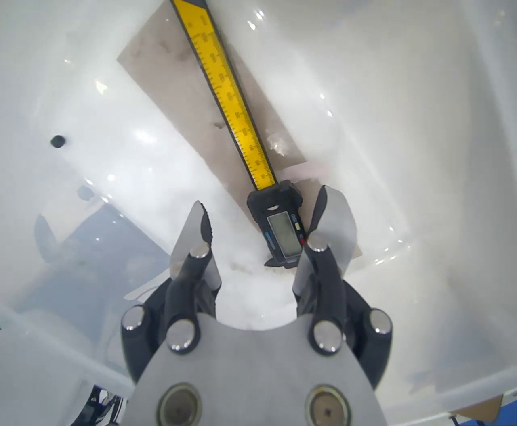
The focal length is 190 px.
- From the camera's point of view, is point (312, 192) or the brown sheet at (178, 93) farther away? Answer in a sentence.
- Point (312, 192) is more distant.
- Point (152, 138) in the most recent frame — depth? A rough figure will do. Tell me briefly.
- Around 13 centimeters.
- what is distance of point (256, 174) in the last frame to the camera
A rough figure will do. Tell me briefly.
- Estimated at 12 centimeters.
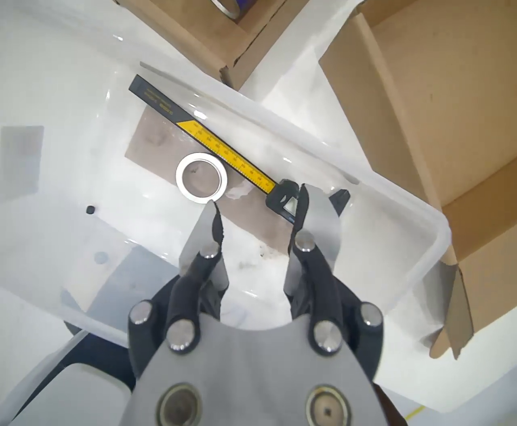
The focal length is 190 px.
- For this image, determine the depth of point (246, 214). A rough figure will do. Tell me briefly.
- Looks like 21 centimeters.
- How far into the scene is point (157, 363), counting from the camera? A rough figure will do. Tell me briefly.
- Maybe 5 centimeters.
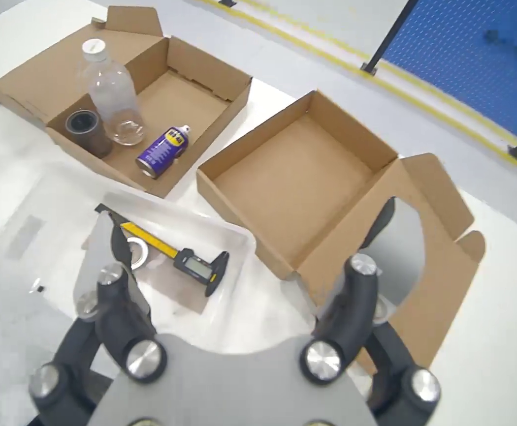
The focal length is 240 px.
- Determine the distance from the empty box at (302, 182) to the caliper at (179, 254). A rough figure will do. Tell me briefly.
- Somewhere around 26 centimeters.
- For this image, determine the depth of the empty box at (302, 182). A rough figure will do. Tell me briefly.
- 47 centimeters, roughly.
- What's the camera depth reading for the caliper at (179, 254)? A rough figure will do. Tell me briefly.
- Roughly 35 centimeters from the viewpoint.
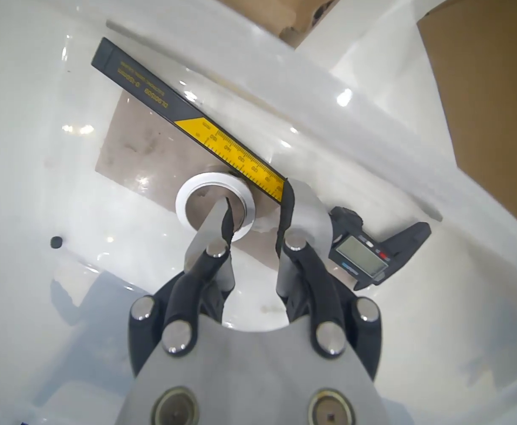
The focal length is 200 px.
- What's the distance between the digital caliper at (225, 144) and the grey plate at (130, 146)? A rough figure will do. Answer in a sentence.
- It's about 6 centimeters.
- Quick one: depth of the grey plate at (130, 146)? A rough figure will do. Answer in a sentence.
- The depth is 12 centimeters.
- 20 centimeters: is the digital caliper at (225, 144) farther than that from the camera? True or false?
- False.
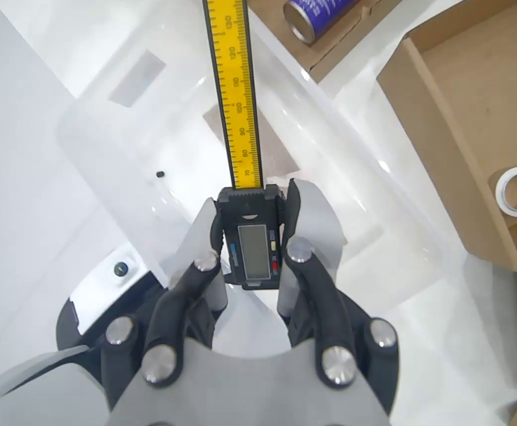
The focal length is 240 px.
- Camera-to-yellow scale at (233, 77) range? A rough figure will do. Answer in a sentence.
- Its depth is about 10 centimeters.
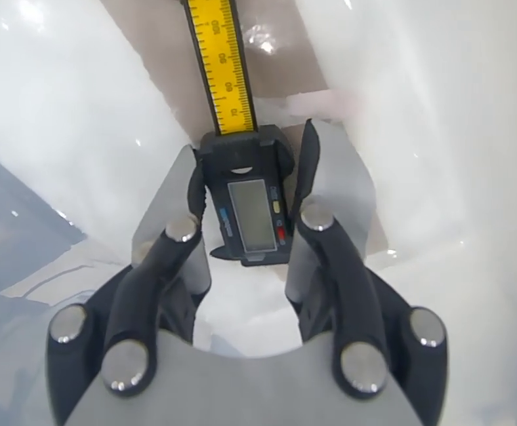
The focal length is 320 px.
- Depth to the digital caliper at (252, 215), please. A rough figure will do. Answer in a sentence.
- I'd say 13 centimeters.
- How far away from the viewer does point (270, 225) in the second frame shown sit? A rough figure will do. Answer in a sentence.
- I'd say 22 centimeters.
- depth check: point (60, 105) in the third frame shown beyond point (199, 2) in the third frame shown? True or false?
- False.
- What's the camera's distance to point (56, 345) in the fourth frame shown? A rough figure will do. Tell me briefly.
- 23 centimeters from the camera.
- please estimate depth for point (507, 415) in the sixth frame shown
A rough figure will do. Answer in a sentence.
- The depth is 35 centimeters.
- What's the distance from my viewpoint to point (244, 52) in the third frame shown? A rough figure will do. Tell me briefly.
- 182 centimeters.
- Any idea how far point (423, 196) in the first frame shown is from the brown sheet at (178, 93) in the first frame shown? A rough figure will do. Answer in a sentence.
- That's roughly 18 centimeters.
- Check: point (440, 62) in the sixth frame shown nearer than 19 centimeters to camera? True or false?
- True.
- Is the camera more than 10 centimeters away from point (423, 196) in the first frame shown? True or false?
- True.
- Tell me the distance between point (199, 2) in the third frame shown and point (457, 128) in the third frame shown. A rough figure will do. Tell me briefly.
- Close to 257 centimeters.
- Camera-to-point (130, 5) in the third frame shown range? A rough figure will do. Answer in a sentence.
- Point (130, 5) in the third frame shown sits about 182 centimeters away.
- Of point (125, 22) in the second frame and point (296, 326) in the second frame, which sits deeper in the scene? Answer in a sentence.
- That would be point (125, 22) in the second frame.
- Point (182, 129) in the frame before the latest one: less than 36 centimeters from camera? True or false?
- True.
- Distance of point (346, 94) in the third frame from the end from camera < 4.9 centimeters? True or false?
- False.
